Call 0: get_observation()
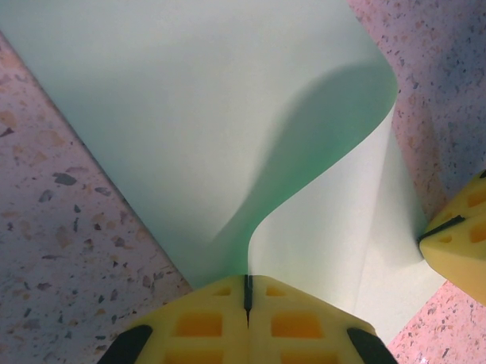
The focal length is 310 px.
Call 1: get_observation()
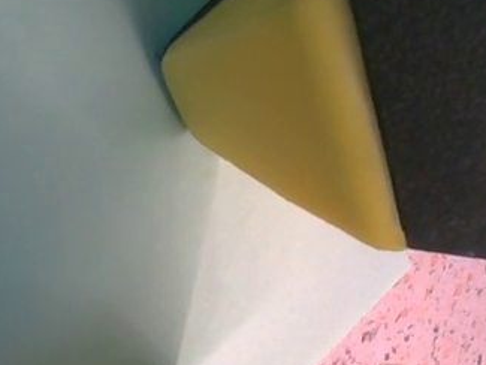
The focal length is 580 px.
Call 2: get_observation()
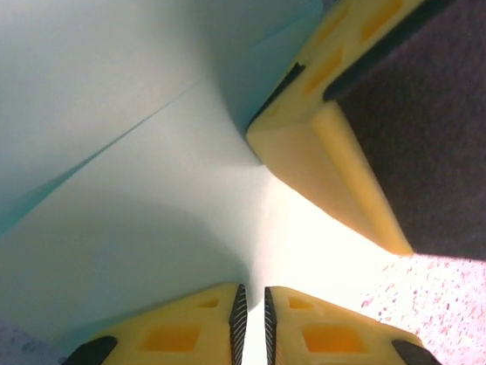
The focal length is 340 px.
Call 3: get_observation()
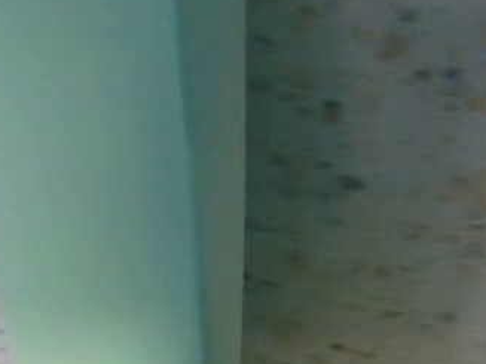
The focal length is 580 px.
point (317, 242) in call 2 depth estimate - 105 millimeters
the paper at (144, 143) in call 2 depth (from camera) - 72 millimeters
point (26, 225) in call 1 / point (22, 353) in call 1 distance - 19 millimeters
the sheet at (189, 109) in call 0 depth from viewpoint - 87 millimeters
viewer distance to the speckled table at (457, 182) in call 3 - 88 millimeters
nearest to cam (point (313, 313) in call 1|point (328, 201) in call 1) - point (328, 201) in call 1
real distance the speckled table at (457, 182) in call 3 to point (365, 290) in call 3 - 23 millimeters
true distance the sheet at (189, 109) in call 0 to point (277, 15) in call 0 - 41 millimeters
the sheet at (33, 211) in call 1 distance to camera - 80 millimeters
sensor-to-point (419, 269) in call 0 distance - 136 millimeters
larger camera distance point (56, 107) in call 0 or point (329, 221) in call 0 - point (329, 221) in call 0
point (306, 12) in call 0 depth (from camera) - 99 millimeters
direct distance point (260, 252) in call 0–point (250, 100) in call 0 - 48 millimeters
